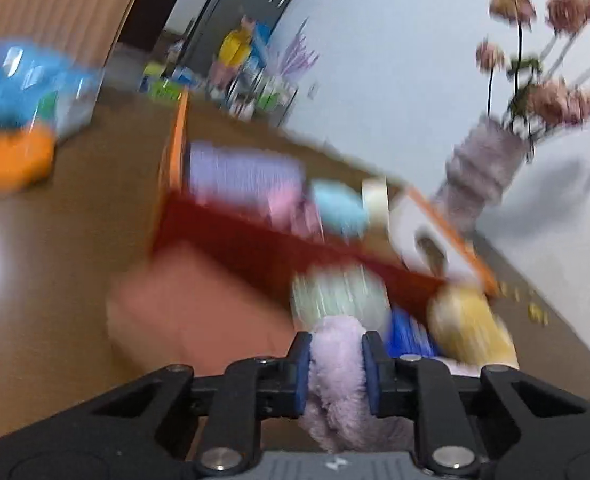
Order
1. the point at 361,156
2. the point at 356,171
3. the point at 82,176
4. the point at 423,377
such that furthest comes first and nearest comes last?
the point at 361,156 > the point at 356,171 > the point at 82,176 > the point at 423,377

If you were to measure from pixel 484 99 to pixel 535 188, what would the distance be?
343 millimetres

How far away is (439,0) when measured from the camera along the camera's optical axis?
1240 mm

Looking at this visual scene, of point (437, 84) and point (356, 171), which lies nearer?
point (356, 171)

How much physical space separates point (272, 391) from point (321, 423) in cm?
5.6

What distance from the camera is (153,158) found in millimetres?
401

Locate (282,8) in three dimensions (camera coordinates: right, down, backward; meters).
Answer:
(-0.131, -1.737, -2.658)

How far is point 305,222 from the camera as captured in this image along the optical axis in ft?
0.991

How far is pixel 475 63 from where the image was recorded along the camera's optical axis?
105.1cm

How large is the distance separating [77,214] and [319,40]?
2.086 meters

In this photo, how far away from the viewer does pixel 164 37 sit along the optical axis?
12.946ft

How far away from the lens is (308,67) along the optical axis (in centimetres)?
203.8

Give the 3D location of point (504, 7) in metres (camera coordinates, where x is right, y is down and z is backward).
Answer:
(0.275, -0.320, -0.419)

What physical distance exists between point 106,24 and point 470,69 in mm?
1059

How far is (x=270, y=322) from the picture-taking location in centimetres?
22.7

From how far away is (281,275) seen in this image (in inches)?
11.11

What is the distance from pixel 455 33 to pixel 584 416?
1.391 m

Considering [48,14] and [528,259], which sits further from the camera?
[528,259]

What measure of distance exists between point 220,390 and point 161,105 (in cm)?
55.0

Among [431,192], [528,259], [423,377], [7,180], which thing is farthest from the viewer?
[431,192]

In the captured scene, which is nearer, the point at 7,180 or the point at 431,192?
the point at 7,180

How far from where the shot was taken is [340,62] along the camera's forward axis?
1.763m

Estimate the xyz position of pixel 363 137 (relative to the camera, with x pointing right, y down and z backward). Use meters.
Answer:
(0.257, -0.393, -1.479)
